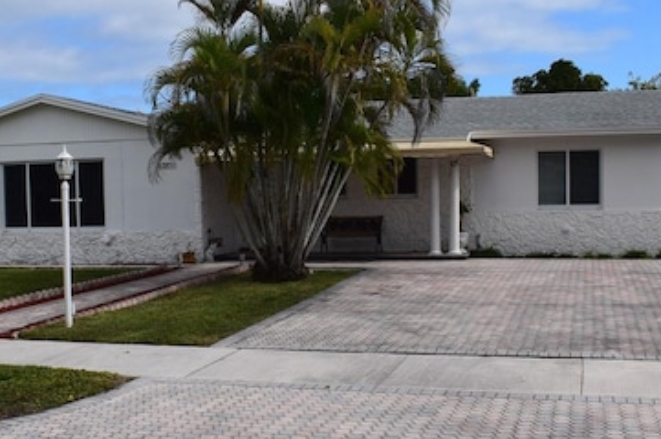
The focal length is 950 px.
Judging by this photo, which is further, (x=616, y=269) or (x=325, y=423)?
(x=616, y=269)

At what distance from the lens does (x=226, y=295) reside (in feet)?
50.4

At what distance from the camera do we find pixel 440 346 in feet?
35.8

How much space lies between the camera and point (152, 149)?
21.3 meters

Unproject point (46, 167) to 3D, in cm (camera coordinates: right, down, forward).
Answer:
(-667, -123, 2213)

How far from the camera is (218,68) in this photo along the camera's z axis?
50.1 ft

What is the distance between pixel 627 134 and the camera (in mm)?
21417

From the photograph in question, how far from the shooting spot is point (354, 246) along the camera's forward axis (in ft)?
75.2

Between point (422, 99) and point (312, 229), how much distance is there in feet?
10.4

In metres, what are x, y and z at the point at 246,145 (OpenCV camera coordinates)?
(-1.45, -1.28, 16.36)

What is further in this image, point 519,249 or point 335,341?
point 519,249

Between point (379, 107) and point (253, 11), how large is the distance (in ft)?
9.68

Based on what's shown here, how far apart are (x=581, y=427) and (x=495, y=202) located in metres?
15.4

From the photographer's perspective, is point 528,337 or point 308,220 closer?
point 528,337

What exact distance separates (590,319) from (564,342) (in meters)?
1.77

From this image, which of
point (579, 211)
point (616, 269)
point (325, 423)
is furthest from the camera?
point (579, 211)

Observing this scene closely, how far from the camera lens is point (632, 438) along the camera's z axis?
6.91 m

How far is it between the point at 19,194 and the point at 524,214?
39.2 ft

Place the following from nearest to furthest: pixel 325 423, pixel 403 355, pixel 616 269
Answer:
pixel 325 423 < pixel 403 355 < pixel 616 269

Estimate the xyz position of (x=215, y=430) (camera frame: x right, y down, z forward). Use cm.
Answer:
(-90, 165, 727)

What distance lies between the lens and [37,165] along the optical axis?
22176 mm

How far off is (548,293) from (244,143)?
5.69 m

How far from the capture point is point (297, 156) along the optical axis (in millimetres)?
16732
